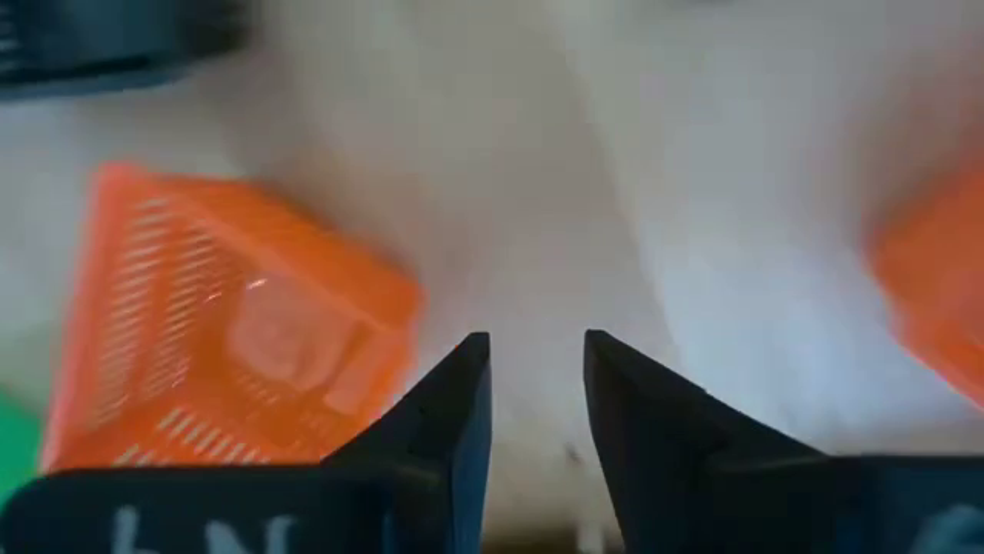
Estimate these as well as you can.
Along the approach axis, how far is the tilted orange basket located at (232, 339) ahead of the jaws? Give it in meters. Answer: 0.112 m
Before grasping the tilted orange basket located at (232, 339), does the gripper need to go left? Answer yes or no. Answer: yes
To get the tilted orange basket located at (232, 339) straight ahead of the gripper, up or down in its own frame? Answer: down
